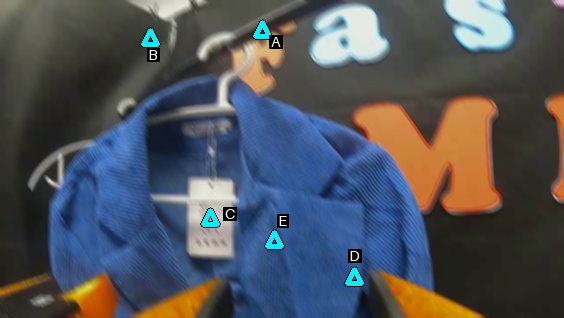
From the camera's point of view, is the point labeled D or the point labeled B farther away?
the point labeled B
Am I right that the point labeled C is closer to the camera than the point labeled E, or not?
nope
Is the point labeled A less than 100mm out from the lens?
nope
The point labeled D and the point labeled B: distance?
1261mm
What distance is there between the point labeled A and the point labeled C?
224mm
